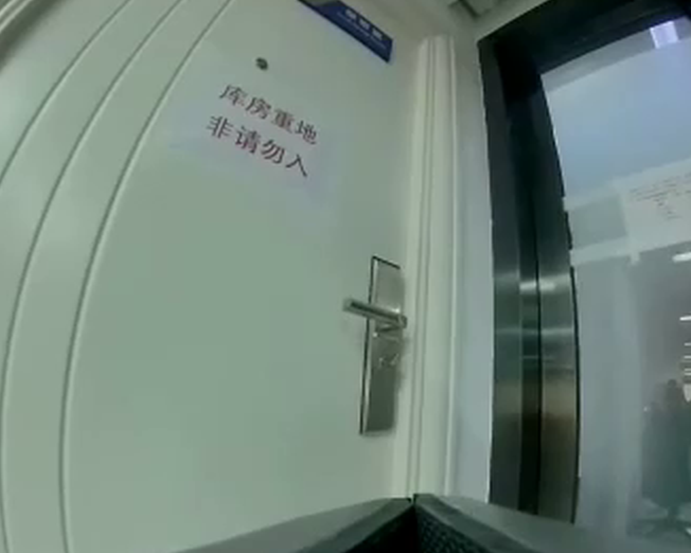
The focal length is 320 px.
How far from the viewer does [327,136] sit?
635mm

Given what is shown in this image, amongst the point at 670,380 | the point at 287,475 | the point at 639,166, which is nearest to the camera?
the point at 287,475

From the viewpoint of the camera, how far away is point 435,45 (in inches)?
37.53

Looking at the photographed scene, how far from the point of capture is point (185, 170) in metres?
0.47

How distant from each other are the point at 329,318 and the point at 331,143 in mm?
349

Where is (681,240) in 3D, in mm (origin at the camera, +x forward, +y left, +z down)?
(524, -783, -132)

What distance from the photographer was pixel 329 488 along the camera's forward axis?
44.6cm

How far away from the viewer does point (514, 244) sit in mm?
812

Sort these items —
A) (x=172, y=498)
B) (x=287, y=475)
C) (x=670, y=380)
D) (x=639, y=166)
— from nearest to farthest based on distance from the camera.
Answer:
(x=172, y=498)
(x=287, y=475)
(x=670, y=380)
(x=639, y=166)

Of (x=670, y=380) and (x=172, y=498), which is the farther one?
(x=670, y=380)

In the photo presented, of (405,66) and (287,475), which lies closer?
(287,475)

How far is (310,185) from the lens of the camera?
1.917 ft

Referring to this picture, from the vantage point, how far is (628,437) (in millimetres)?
490

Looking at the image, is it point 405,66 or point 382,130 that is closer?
point 382,130

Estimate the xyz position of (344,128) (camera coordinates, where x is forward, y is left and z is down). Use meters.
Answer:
(0.667, 0.008, -0.311)

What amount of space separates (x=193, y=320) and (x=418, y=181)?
55.4 centimetres

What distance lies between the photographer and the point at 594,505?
485 millimetres

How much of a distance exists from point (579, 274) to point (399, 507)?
0.89 meters

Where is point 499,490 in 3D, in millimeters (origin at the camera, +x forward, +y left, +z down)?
(587, -355, 503)

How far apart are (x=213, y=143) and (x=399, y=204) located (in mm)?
387

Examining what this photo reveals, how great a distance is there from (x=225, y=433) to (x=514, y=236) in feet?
2.72

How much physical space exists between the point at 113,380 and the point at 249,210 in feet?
0.99

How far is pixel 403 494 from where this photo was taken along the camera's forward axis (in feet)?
1.59
